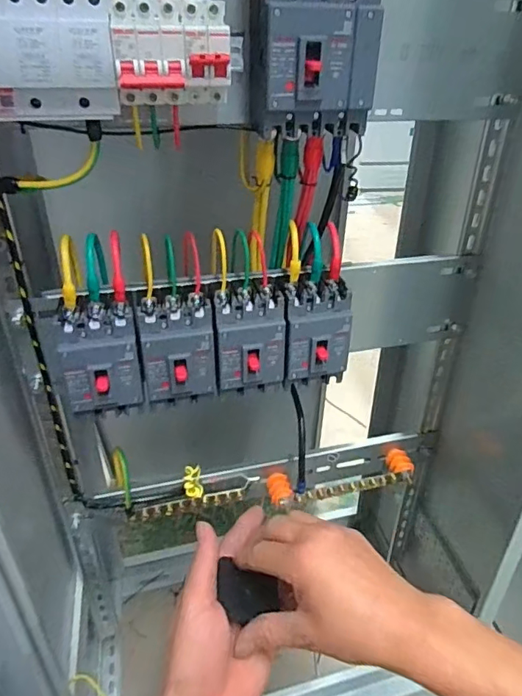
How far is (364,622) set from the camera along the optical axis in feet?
1.190

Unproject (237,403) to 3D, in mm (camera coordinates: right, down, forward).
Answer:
(-52, 121, 1166)

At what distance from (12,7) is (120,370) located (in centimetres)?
32.5

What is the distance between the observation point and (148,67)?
363 mm

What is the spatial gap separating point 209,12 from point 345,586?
1.475 ft

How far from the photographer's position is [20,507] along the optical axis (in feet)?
2.125

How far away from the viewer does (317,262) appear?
0.550m

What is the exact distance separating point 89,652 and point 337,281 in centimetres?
79.1

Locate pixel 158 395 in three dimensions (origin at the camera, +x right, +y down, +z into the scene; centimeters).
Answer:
(-11.0, 4.9, 54.9)

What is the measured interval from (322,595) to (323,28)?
1.429ft

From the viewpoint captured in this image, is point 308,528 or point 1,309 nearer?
point 308,528

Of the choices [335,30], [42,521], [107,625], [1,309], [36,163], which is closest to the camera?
[335,30]

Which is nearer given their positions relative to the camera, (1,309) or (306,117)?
(306,117)

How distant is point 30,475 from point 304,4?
1.974 ft

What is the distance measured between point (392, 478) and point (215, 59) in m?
0.637

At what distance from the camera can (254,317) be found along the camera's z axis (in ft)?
1.757

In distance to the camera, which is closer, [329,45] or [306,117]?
[329,45]

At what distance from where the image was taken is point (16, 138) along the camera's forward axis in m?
0.550

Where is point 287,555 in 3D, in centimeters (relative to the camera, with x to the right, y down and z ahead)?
(2.1, 15.6, 39.6)

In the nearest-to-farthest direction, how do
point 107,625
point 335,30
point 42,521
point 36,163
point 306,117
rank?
point 335,30 < point 306,117 < point 36,163 < point 42,521 < point 107,625

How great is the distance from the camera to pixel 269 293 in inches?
21.73

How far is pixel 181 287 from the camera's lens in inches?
21.50

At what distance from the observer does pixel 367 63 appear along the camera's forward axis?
0.399m
